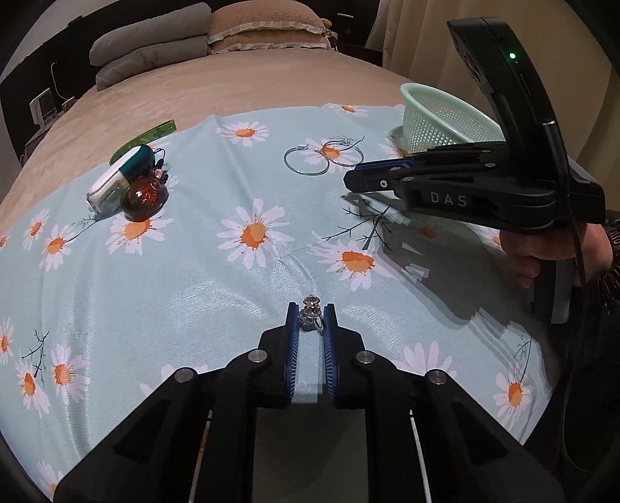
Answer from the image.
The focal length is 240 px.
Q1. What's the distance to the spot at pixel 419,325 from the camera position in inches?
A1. 5.3 inches

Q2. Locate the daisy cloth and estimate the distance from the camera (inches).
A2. 193,240, 6.1 inches

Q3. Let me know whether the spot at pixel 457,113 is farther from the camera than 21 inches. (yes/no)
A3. No

